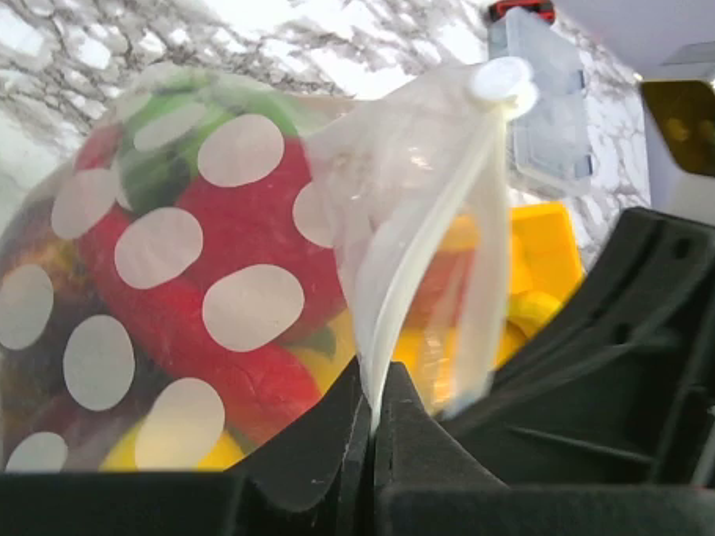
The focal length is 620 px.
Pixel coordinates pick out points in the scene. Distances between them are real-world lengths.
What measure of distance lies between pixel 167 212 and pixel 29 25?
290mm

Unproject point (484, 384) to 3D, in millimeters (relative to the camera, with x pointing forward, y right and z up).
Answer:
(195, 41, -38)

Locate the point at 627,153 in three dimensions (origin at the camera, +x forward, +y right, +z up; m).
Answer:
(0.923, 0.415, 0.176)

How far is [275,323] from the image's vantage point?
6.88 inches

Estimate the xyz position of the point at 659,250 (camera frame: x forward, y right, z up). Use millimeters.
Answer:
(190, 97, 6)

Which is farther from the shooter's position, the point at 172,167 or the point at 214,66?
the point at 214,66

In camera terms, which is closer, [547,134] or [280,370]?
[280,370]

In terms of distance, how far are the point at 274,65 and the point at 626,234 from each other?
0.39 metres

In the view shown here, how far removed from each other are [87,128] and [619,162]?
2.447 feet

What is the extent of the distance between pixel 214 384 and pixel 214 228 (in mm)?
51

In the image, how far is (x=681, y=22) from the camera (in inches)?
34.82

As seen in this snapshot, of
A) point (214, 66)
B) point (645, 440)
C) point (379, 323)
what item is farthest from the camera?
point (214, 66)

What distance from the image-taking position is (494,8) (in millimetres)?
731

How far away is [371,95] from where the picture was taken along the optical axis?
592 mm

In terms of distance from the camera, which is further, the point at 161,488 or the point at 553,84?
the point at 553,84

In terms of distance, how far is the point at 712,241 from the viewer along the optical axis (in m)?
0.17

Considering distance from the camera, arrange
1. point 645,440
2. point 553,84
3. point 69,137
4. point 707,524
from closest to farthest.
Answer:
point 707,524
point 645,440
point 69,137
point 553,84

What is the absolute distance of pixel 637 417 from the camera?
19.5cm

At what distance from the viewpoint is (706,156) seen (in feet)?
0.67

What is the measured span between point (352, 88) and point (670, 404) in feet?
1.49

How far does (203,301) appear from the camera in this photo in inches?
7.15

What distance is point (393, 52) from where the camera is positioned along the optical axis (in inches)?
24.51

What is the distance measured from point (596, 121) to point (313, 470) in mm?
899
